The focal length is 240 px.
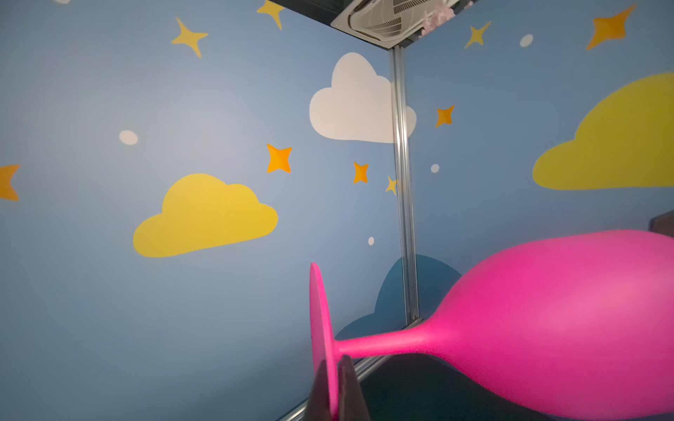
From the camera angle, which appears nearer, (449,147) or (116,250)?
(116,250)

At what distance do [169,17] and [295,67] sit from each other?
9.04 inches

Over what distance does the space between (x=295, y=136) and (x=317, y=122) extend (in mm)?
73

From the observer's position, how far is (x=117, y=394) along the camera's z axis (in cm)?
37.4

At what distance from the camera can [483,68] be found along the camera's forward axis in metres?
0.566

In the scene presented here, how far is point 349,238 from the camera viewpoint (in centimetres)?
66.5

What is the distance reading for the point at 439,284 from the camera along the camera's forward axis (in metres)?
0.772

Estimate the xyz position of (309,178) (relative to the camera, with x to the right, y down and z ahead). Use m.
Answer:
(-0.053, -0.123, 0.568)

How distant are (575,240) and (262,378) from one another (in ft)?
1.908

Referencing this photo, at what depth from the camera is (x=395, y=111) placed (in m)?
0.733

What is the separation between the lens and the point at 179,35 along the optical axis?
392 mm

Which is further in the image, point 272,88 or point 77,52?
point 272,88

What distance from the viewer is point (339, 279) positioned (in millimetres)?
655

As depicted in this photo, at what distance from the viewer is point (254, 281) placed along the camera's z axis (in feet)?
1.648

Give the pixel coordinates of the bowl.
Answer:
(565, 320)

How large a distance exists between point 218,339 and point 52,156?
0.359 m

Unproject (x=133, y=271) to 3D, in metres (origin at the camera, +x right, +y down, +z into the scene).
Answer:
(-0.315, 0.053, 0.376)

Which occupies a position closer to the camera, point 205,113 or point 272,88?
point 205,113
